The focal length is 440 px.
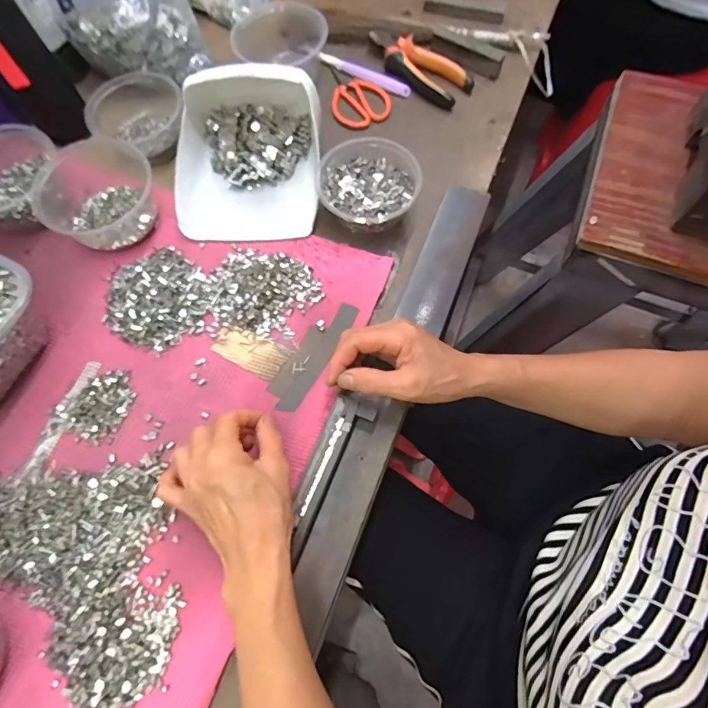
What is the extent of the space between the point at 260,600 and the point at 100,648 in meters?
0.147

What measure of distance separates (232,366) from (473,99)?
0.441 metres

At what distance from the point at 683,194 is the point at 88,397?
703 mm

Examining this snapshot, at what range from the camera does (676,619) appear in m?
0.247

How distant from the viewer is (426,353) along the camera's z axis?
361 millimetres

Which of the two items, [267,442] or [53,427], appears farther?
[53,427]

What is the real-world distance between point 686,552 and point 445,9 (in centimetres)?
68.7

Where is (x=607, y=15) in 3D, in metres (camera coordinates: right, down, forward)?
(0.555, -0.741, 0.971)

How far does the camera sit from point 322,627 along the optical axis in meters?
0.352

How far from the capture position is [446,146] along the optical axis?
0.528 m

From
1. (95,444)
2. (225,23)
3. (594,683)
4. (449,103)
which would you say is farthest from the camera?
(225,23)

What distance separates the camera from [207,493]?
32.1 centimetres

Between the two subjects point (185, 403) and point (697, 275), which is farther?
point (697, 275)

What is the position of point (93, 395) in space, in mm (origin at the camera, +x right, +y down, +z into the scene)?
(-242, 38, 413)

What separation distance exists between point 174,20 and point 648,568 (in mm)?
718

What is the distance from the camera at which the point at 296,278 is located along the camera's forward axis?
1.486 ft

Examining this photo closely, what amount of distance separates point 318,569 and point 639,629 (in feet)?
0.748

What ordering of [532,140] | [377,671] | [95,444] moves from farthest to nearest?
1. [532,140]
2. [377,671]
3. [95,444]

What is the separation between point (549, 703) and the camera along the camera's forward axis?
0.858ft

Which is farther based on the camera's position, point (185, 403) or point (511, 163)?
point (511, 163)

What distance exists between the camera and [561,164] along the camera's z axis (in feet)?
2.477

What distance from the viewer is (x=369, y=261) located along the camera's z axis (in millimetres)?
465

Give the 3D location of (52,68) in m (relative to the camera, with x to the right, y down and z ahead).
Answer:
(-0.337, -0.319, 0.495)
